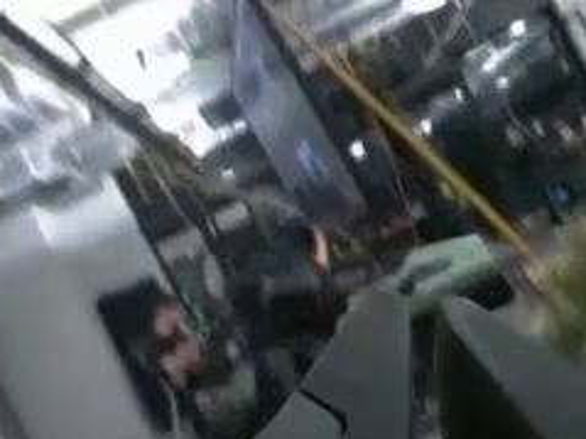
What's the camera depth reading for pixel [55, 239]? 4.76 meters.
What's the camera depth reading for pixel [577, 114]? 4.55 meters.
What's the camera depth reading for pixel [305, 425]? 0.07 meters.
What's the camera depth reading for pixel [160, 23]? 4.44 meters.
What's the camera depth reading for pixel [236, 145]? 4.67 meters.
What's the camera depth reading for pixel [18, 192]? 4.75 meters.
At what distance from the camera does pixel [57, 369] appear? 4.70 meters.
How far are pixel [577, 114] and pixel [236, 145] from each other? 2.00 meters.
